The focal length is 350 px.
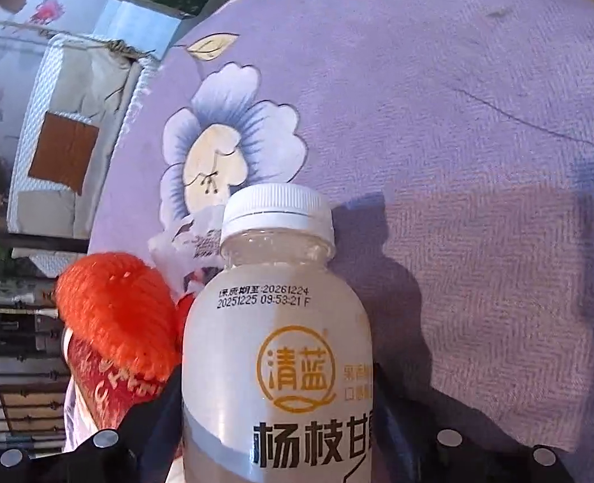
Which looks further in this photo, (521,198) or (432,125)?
(432,125)

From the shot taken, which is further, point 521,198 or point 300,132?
point 300,132

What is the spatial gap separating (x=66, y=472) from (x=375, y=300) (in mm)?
108

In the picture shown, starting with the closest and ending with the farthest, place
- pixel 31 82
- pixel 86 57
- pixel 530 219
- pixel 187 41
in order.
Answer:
pixel 530 219 < pixel 187 41 < pixel 86 57 < pixel 31 82

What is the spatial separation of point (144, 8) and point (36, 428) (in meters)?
2.52

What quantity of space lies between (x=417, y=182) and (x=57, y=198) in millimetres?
1916

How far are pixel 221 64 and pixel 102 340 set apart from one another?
185 millimetres

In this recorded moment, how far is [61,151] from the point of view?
1.39 meters

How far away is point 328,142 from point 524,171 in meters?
0.09

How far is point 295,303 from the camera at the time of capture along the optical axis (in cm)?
8.7

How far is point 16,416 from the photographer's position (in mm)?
931

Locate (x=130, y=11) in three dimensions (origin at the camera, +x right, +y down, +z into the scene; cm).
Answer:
(-106.9, -159.9, 174.0)

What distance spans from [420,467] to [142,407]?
7.4cm

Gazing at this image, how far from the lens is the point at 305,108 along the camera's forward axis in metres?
0.16

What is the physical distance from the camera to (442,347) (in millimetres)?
94

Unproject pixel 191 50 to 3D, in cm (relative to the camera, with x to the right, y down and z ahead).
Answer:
(-8.2, -15.9, 24.2)

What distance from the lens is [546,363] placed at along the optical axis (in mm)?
68

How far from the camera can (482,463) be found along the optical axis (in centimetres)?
5.8

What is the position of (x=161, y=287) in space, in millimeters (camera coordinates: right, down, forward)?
(-59, 19, 142)

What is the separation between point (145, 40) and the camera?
192.8cm

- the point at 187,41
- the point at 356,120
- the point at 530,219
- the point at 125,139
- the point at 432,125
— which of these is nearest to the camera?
the point at 530,219

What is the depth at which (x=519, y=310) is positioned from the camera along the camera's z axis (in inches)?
3.07

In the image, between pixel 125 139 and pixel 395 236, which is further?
pixel 125 139
